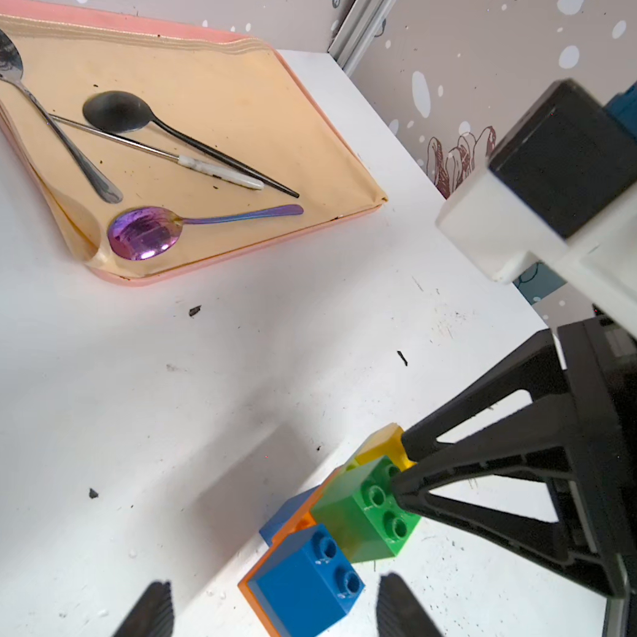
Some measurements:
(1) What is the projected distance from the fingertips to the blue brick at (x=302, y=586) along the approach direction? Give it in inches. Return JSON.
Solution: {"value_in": 2.0}
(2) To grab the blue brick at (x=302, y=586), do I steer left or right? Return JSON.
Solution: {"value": "right"}
